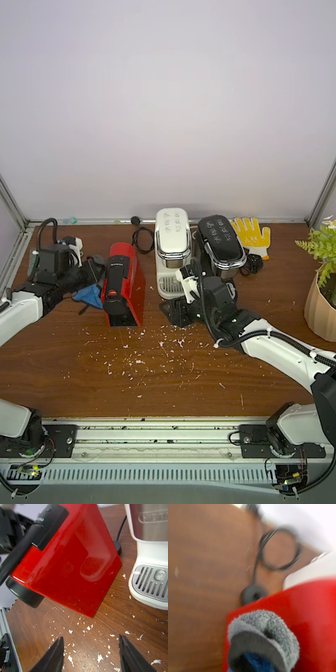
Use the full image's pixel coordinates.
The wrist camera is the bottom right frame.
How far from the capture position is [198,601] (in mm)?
220

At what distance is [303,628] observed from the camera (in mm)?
94

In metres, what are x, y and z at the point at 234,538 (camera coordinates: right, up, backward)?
(-0.041, 0.113, -0.294)

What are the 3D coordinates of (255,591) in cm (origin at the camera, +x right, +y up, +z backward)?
(1.0, -0.6, -26.4)

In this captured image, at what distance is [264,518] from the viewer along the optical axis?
36.7 cm

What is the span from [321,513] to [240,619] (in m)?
0.44

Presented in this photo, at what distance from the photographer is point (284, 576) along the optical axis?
0.34 m

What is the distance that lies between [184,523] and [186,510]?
3.2 cm

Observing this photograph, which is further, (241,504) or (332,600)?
(241,504)

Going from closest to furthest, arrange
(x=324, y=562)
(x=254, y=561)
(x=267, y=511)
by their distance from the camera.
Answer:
(x=324, y=562) < (x=254, y=561) < (x=267, y=511)

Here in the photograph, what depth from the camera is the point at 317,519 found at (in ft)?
1.25

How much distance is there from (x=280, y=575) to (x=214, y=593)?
18.5cm

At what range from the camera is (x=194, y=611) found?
0.697 ft

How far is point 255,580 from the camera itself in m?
0.29

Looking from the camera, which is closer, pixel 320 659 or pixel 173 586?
pixel 320 659

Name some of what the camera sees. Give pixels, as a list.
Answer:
- blue-and-grey cloth [264,638]

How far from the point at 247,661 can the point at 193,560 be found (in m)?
0.21

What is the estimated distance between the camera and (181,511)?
9.82 inches
